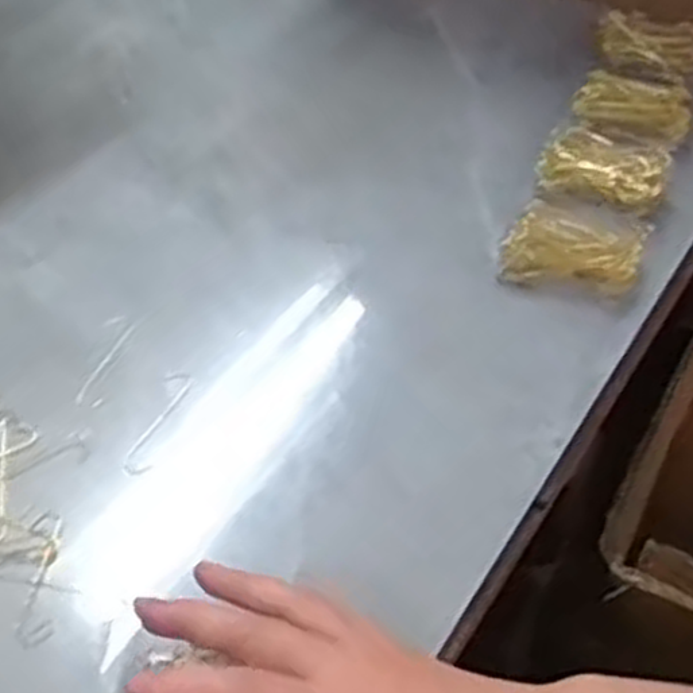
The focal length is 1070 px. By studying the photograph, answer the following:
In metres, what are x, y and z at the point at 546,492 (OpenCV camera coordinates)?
(0.096, 0.070, 0.515)

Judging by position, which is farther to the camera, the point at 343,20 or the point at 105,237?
the point at 343,20

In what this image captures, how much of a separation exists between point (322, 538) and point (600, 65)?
427 mm

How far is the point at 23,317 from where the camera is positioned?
0.566m

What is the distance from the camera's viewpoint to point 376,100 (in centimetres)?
71.3

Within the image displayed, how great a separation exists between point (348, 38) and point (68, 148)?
9.02 inches

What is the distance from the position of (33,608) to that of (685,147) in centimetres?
47.5

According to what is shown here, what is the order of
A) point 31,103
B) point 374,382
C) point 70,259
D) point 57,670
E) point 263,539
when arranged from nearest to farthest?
1. point 57,670
2. point 263,539
3. point 374,382
4. point 70,259
5. point 31,103

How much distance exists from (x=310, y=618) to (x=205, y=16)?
0.516m

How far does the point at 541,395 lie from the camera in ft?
1.781

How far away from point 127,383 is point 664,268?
11.74 inches

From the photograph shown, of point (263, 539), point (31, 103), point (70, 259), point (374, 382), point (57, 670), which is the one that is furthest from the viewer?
point (31, 103)

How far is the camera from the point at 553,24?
781 mm

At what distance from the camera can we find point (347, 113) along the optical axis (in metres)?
0.703

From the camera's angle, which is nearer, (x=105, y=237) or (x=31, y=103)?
(x=105, y=237)

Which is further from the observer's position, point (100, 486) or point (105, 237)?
point (105, 237)

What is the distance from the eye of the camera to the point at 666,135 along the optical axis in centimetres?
67.6

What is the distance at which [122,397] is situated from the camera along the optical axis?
53.3cm

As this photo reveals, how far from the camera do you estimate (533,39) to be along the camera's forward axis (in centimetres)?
76.6

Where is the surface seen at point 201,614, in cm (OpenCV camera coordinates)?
(-5.4, 10.0, 39.5)

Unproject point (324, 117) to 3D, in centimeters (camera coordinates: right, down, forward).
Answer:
(-1.5, -14.8, 70.2)

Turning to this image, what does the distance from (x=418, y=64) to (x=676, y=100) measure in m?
0.175

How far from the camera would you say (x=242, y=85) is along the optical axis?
0.727 metres
